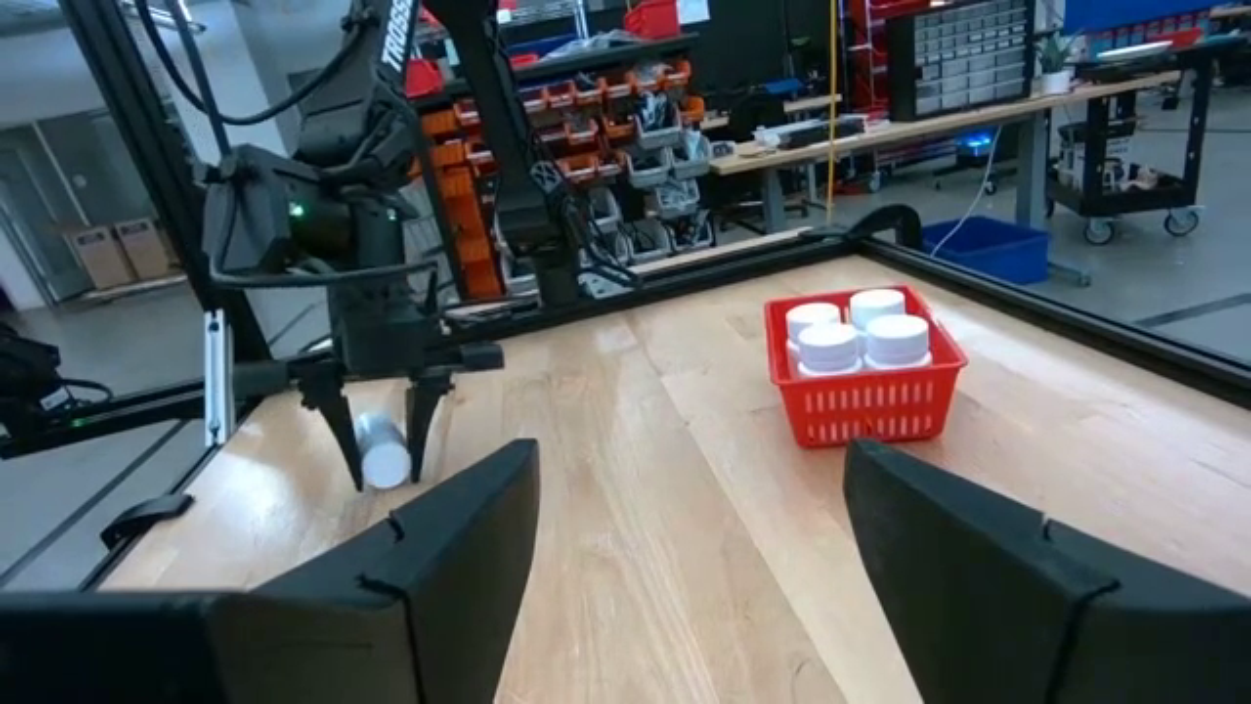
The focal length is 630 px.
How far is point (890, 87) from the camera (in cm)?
250.3
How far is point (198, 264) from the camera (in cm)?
66.2
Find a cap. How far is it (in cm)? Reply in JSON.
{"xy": [880, 302], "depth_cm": 43.3}
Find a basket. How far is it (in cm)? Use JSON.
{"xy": [888, 407], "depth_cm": 39.1}
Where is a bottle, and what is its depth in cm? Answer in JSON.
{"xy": [380, 439], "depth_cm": 46.1}
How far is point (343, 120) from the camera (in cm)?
44.1
